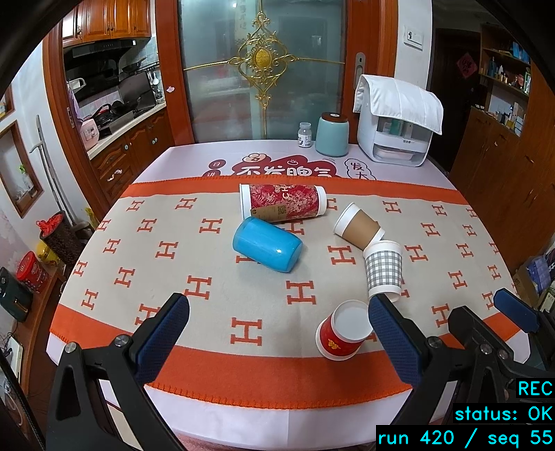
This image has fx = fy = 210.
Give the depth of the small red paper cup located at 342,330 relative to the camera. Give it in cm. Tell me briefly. Looks like 22.3cm.
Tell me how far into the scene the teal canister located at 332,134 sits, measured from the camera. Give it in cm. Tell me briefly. About 61.7cm from the camera.
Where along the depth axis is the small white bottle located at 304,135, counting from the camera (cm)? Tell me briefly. Its depth is about 69.5cm.
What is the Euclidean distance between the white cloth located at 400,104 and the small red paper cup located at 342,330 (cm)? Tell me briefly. roughly 64.8cm
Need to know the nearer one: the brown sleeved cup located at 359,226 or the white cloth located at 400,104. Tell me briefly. It looks like the brown sleeved cup is nearer.
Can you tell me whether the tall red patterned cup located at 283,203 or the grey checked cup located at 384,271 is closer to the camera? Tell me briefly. The grey checked cup is closest.
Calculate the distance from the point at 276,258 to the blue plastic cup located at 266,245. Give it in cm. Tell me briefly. Just about 2.6cm.
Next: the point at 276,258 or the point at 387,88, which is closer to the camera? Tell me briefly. Should be the point at 276,258.
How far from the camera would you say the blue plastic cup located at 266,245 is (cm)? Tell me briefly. Roughly 34.4cm from the viewpoint.
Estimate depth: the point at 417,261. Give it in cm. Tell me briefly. I'd say 37.3cm.
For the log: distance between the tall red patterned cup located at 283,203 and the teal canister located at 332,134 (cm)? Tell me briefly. Around 38.0cm.
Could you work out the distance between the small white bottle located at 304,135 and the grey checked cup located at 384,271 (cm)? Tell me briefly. It's about 57.5cm.
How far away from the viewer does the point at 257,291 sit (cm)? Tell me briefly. 34.4cm from the camera.
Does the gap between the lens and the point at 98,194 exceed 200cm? No
